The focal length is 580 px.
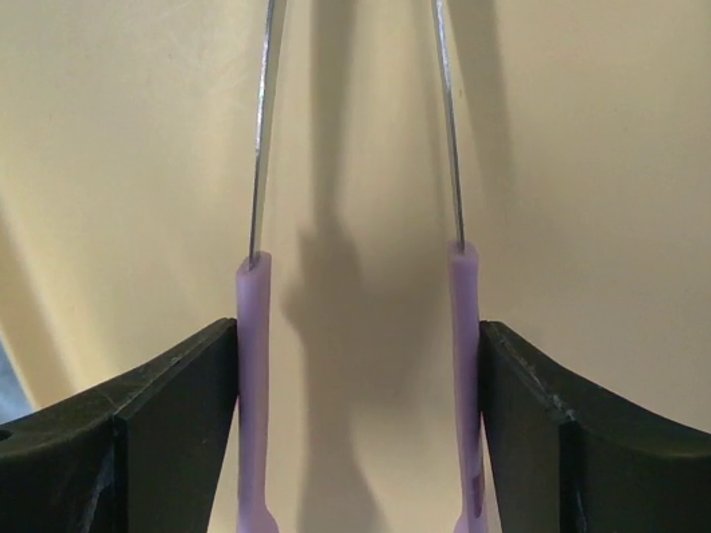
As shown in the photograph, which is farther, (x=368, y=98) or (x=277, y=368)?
(x=277, y=368)

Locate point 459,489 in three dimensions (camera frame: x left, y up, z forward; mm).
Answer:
(-34, -73, 189)

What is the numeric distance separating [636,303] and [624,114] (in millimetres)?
51

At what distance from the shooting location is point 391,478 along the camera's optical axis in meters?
0.192

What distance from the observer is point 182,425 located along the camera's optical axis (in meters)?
0.106

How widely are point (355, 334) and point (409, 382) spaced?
0.022m

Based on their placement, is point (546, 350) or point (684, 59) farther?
point (546, 350)

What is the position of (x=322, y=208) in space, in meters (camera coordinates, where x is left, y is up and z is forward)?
(0.009, 0.016, 0.157)

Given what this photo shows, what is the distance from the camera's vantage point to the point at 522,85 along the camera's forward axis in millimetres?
135

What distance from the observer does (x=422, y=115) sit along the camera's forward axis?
0.142 m

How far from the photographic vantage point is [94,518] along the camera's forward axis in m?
0.078

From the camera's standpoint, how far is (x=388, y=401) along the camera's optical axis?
0.587ft

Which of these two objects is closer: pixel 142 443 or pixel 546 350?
pixel 142 443

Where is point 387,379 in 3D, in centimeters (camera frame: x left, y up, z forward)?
(-1.0, -3.4, 17.6)

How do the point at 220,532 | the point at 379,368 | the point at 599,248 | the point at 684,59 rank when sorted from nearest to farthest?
the point at 684,59 < the point at 599,248 < the point at 379,368 < the point at 220,532

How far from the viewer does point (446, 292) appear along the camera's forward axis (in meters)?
0.160

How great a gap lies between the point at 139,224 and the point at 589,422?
134mm

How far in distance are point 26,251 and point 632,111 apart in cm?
17.4

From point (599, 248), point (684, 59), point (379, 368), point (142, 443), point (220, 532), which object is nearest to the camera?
point (142, 443)

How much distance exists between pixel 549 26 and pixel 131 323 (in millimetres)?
145

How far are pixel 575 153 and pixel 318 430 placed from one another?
11.5cm

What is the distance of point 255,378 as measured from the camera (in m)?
0.148

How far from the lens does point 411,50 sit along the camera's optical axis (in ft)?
0.447
